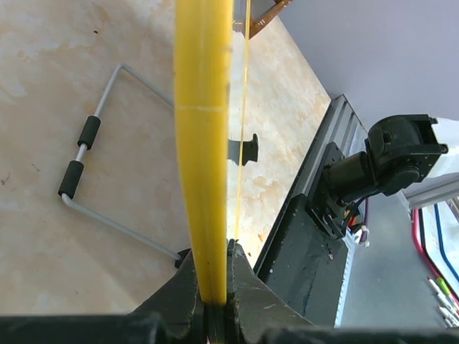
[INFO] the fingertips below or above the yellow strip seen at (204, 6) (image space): Below.
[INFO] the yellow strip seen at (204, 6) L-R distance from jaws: Left 0.2 cm.
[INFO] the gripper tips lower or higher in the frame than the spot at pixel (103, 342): Higher.
